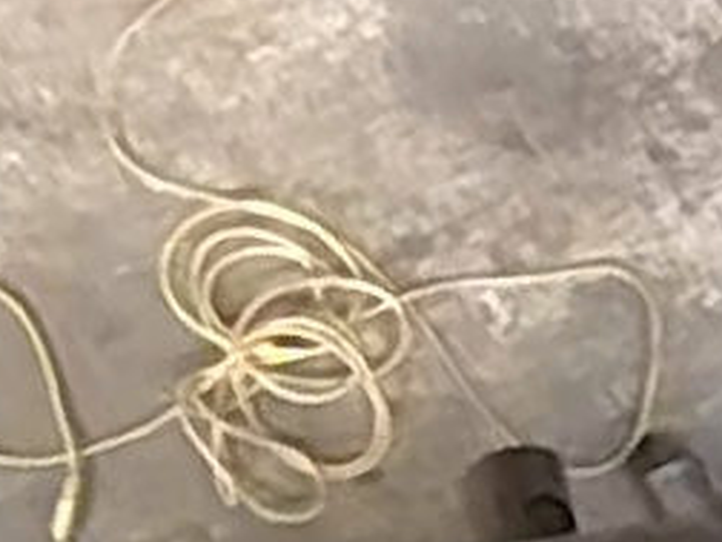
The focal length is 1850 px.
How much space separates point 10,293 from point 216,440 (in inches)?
6.63

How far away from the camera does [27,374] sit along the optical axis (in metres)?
1.104

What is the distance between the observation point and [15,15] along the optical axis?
1.213 m

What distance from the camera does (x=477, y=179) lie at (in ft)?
3.715

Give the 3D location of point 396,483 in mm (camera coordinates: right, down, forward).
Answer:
(21, 121, 1056)

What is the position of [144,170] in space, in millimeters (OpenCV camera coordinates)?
(-134, -62, 1152)

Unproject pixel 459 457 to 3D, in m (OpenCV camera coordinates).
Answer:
(0.057, 0.108, 1.069)

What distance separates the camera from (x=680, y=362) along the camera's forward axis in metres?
1.067

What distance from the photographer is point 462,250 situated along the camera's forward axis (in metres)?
1.115

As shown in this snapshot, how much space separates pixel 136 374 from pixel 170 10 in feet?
0.826

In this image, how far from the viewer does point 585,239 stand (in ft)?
3.641

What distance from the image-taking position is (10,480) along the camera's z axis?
106.9 cm

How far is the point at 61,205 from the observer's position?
115.3 centimetres

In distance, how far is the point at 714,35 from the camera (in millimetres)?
1163
